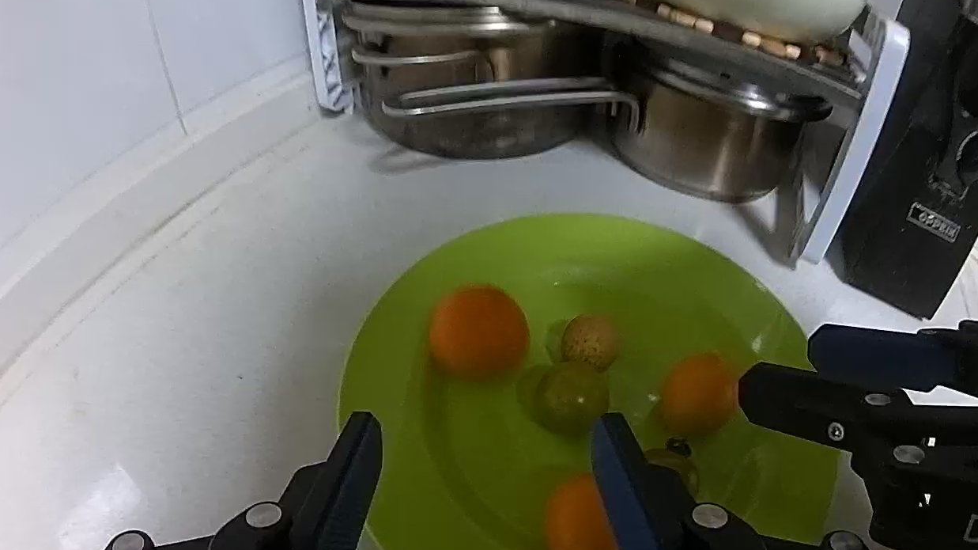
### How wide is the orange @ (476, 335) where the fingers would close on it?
1.6 inches

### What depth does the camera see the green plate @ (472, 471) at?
7.1 inches

